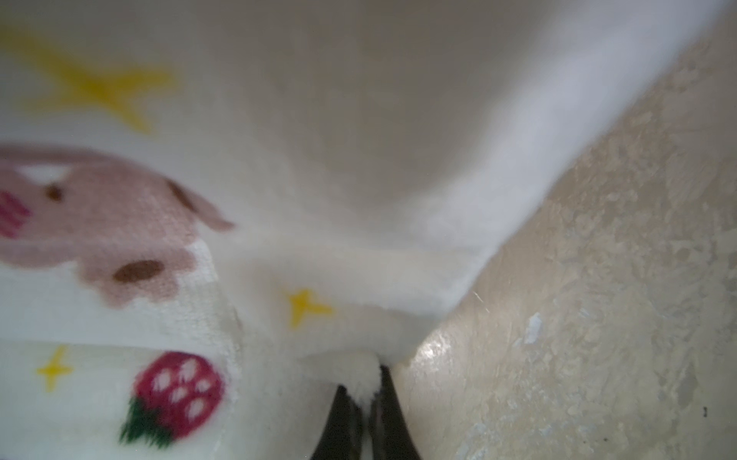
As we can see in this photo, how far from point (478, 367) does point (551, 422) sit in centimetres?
5.2

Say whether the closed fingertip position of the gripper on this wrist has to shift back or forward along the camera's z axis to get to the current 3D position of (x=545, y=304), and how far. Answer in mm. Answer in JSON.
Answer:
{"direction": "forward", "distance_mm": 44}

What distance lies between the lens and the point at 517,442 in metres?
0.14

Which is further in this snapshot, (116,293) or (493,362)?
(493,362)

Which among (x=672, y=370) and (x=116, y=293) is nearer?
(x=116, y=293)

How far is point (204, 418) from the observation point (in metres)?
0.11

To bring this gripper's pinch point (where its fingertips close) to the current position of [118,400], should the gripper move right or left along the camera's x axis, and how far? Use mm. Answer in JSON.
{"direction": "left", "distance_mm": 96}

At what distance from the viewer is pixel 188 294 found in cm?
10.2

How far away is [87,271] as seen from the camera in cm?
9.2

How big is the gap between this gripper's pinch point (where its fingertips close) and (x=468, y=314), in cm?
6.8

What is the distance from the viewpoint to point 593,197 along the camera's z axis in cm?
14.0

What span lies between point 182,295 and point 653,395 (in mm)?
246

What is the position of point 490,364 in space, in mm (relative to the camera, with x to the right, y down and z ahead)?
(67, 68, 137)

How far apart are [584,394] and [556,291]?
0.06m

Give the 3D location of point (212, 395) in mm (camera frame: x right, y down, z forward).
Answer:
(-63, 64, 106)

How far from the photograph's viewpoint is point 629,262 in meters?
0.14

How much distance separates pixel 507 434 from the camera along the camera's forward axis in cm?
13.9

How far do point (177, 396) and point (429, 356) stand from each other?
0.11 metres

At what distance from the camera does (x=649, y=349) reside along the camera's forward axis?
0.14 m

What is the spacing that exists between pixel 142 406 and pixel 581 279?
212 millimetres

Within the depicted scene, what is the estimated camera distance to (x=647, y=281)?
5.63 inches

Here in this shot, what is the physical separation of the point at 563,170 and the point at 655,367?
11.8cm

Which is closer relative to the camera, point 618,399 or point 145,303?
point 145,303

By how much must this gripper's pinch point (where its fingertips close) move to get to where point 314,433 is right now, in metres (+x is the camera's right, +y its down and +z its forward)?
(-0.022, 0.032, 0.016)

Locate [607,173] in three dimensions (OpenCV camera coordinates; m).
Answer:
(0.132, -0.028, 0.140)
